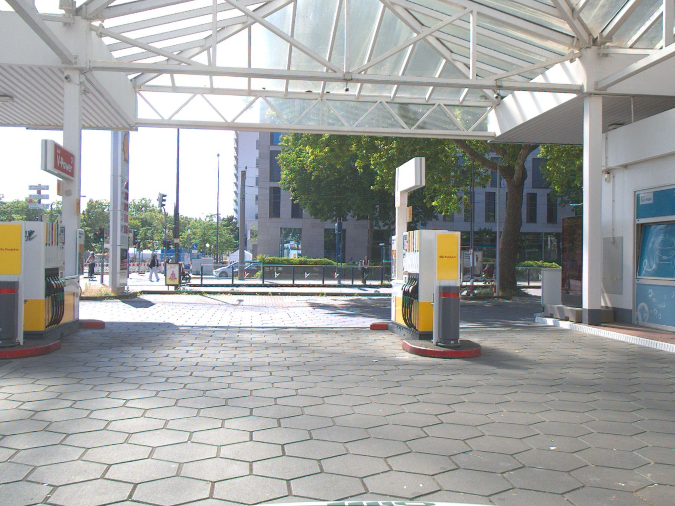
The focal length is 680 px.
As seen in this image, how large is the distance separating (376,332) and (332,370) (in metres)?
4.99

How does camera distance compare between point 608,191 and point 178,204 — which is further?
point 178,204

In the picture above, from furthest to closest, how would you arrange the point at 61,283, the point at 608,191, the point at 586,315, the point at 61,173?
1. the point at 608,191
2. the point at 586,315
3. the point at 61,173
4. the point at 61,283

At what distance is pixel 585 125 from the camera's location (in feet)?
49.2

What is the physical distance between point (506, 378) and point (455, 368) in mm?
951

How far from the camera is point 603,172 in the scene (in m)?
16.2

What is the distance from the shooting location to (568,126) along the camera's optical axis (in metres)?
18.5

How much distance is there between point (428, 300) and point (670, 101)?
8169 millimetres

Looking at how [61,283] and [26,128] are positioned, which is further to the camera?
[26,128]

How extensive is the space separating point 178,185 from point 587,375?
2391 centimetres

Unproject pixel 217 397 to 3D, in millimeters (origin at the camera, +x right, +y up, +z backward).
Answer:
(-1296, -1485, -7373)

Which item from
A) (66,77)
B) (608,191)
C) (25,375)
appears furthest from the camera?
(608,191)

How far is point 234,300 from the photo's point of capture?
944 inches

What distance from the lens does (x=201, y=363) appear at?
31.1ft

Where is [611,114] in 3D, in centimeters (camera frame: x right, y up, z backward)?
(681, 330, -1684)

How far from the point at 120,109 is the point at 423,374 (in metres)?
11.5

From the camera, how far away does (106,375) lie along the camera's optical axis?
8376 mm

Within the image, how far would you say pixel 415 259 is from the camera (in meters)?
12.2

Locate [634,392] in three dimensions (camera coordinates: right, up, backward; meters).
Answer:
(3.33, -1.50, -7.62)

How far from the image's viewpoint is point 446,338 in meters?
10.6

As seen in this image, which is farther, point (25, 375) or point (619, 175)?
point (619, 175)

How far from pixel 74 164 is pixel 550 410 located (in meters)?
10.3

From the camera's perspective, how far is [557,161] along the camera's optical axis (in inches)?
1375
